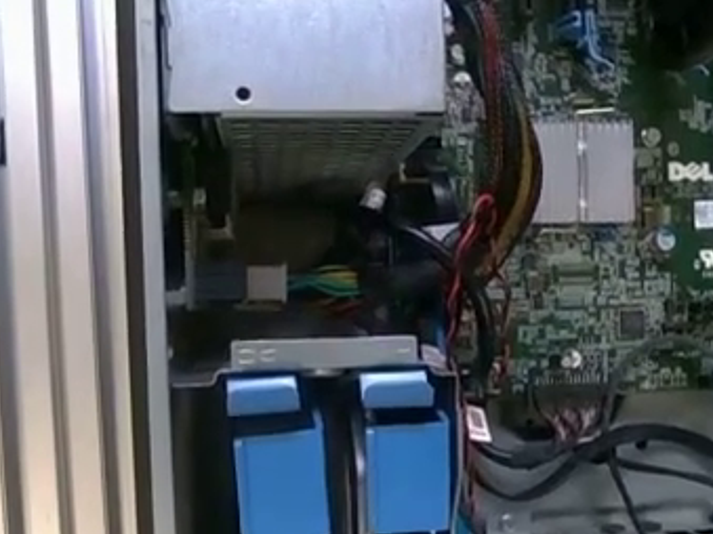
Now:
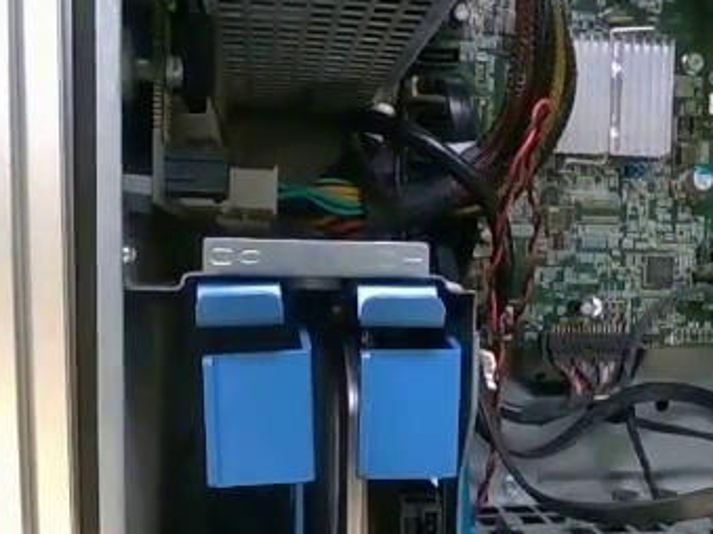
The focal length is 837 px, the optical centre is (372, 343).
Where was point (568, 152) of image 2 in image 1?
[543, 222]
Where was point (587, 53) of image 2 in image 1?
[555, 134]
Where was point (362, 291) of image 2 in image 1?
[364, 378]
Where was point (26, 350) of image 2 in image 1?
[63, 421]
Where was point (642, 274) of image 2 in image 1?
[616, 327]
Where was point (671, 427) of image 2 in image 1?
[649, 467]
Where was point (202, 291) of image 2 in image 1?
[232, 385]
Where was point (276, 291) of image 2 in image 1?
[292, 382]
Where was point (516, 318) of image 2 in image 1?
[502, 374]
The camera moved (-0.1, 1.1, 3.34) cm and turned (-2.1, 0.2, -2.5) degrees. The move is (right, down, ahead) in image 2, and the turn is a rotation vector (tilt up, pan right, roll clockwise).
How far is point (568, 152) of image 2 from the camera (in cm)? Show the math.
Match in image 1: (543, 222)
Lens distortion: small
Without the rotation = (543, 222) rotated by (2.1, -0.2, 2.5) degrees = (547, 198)
Disparity in y = 198 − 152 = 46 px
Pixels from centre = 198 − 343 = -145 px
Depth = (focal length × move down − pixels from centre × move ahead) ÷ disparity = (837 × 1.1 − (-145) × 3.34) ÷ 46 = (920.7 − (-484.3)) ÷ 46 = 1405 ÷ 46 = 30.5 cm
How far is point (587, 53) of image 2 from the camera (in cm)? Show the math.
Match in image 1: (555, 134)
Lens distortion: small
Without the rotation = (555, 134) rotated by (2.1, -0.2, 2.5) degrees = (563, 110)
Disparity in y = 110 − 53 = 57 px
Pixels from centre = 110 − 343 = -233 px
Depth = (focal length × move down − pixels from centre × move ahead) ÷ disparity = (837 × 1.1 − (-233) × 3.34) ÷ 57 = (920.7 − (-778.22)) ÷ 57 = 1698.92 ÷ 57 = 29.8 cm
